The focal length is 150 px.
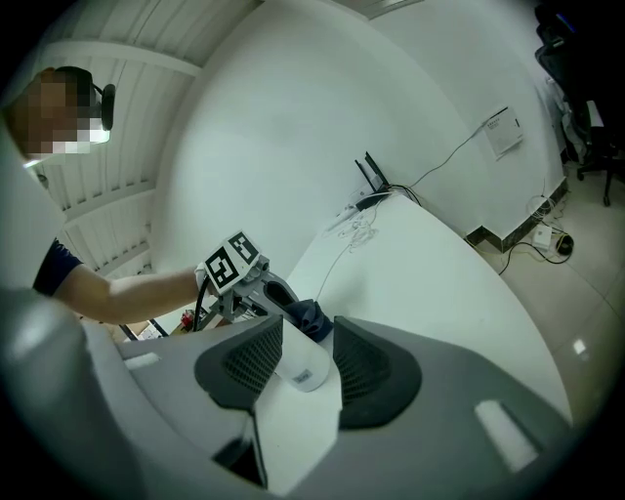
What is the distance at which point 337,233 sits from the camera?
712 millimetres

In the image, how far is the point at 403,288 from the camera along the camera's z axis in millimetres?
201

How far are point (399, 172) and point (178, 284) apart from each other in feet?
3.546

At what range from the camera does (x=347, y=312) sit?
0.251 metres

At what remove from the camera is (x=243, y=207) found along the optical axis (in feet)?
3.836

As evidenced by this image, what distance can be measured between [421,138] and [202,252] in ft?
7.650

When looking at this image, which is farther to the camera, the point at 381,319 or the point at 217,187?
the point at 217,187

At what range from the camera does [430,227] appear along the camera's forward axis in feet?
0.845

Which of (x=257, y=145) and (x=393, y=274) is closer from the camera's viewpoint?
(x=393, y=274)

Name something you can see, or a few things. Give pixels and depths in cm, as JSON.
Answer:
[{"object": "router", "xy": [371, 198], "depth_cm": 64.8}, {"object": "cloth", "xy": [312, 319], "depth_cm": 21.9}]

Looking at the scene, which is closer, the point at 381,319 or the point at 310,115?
the point at 381,319

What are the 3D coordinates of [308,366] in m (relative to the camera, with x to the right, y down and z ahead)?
(-0.004, 0.152, 0.155)

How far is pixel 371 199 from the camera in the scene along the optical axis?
65.0cm

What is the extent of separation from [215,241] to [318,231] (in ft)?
3.827

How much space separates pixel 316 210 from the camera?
3.368 ft

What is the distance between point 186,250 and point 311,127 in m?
2.159

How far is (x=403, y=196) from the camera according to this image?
495 mm

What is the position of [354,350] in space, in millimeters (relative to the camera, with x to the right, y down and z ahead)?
(27, 65, 79)
